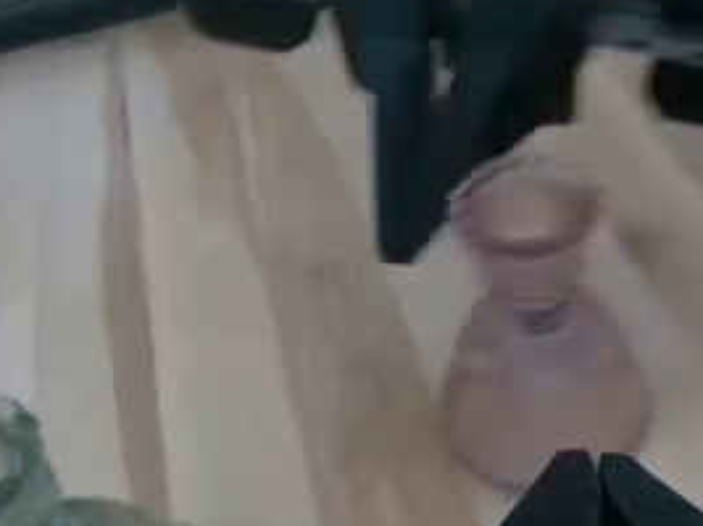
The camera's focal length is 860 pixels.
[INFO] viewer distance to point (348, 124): 40.8 centimeters.
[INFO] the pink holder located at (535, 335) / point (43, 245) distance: 23.0 centimeters.
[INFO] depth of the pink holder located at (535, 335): 24.5 centimeters.
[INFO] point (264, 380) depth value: 30.7 centimeters.
